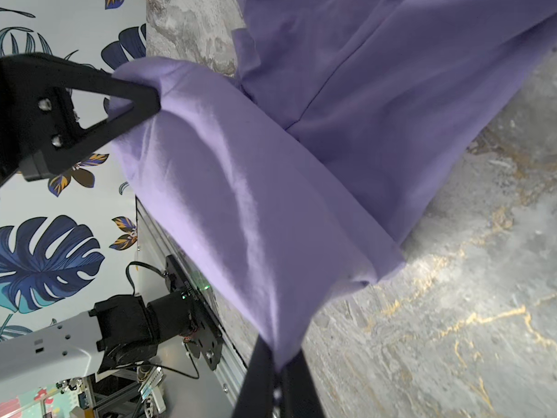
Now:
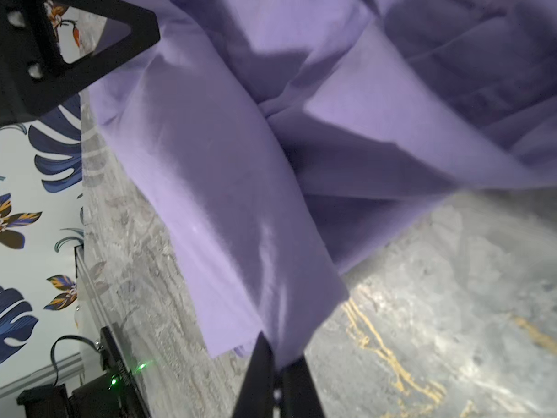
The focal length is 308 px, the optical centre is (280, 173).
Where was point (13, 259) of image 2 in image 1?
[85, 197]
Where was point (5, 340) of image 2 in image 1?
[78, 273]
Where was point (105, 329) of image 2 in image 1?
[170, 256]
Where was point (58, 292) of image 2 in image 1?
[121, 233]
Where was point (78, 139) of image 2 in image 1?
hidden
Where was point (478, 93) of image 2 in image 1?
out of view
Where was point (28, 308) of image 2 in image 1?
[97, 245]
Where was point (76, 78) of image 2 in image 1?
moved
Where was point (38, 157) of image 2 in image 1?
[106, 100]
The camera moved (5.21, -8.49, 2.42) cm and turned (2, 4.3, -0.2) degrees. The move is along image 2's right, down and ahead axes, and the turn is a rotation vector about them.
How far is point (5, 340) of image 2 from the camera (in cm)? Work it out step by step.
Same point in image 1: (78, 273)
Lens distortion: small, but non-square pixels can throw off triangulation
Depth by eye ≈ 62.7 cm
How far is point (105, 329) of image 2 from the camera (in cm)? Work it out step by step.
Same point in image 1: (170, 256)
Lens distortion: small, but non-square pixels can throw off triangulation
Depth by eye ≈ 52.6 cm
